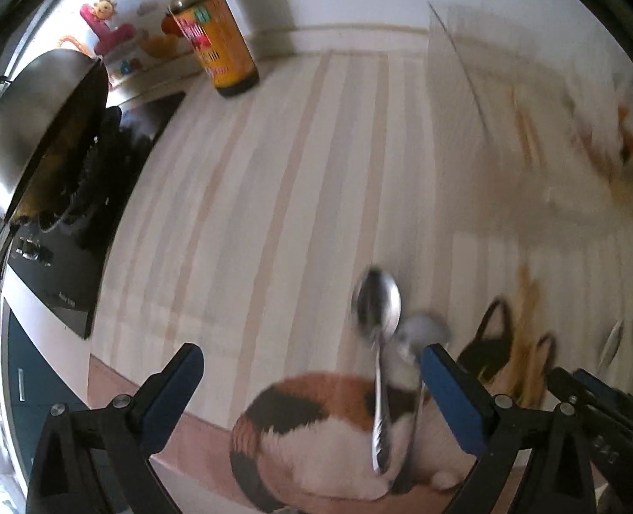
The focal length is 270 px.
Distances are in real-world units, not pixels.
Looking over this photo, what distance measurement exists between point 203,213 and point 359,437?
25.0 centimetres

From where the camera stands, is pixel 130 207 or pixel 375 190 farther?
pixel 130 207

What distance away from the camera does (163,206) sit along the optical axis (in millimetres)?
266

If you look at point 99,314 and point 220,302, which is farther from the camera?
point 99,314

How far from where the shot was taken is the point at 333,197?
0.226 metres

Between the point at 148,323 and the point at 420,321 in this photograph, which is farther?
the point at 148,323

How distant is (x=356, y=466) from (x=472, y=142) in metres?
0.315

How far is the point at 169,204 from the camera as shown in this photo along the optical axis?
26.4 centimetres

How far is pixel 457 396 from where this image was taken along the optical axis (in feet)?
0.225

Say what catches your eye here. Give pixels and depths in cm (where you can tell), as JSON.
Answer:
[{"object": "steel pan", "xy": [29, 122]}, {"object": "stove", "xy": [76, 217]}, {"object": "striped countertop", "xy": [265, 217], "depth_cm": 23.4}, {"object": "brown bottle", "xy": [216, 41]}, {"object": "calico cat", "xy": [321, 432], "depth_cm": 17.7}]

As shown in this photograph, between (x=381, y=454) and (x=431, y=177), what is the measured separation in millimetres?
238

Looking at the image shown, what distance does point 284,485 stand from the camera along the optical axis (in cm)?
16.7

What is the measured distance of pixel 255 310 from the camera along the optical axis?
0.214m

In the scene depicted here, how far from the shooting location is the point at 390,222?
0.211 m

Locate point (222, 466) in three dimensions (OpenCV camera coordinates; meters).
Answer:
(-0.088, 0.198, 0.180)

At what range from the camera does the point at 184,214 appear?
0.838 feet

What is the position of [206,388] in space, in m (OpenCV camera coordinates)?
(-0.100, 0.119, 0.204)

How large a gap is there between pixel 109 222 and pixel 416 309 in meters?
0.387
